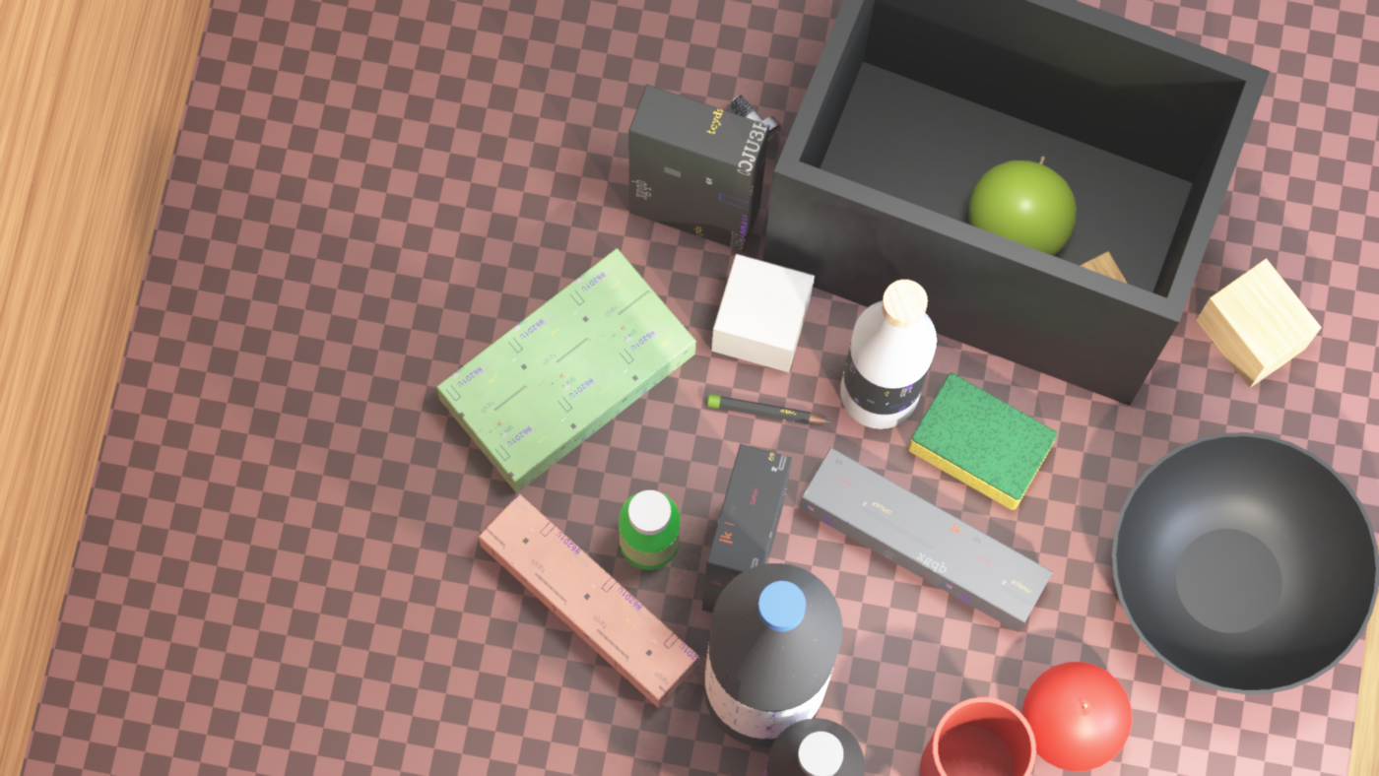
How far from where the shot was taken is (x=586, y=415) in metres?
2.264

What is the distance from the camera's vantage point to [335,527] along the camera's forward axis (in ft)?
7.469

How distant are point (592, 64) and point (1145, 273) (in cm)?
45.9

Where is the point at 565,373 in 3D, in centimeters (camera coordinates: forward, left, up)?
(227.3, 9.3, 1.1)

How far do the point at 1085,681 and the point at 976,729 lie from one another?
0.100 metres

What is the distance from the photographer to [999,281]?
216.1cm

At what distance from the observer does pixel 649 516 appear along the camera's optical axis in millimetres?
2181

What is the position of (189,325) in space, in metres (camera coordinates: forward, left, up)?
(2.317, 0.381, 0.048)

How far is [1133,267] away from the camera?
233.9cm

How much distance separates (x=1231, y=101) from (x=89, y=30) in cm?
80.9

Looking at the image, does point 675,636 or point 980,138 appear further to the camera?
point 980,138

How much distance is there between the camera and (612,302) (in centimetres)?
228.8

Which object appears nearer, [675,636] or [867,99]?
[675,636]

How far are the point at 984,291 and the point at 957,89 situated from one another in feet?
0.766

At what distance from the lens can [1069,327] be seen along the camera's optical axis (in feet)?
7.207

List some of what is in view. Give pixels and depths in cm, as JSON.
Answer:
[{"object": "box", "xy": [695, 166], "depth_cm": 219.5}, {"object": "sponge", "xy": [982, 441], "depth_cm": 226.4}]

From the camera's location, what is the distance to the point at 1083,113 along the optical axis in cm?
231.2
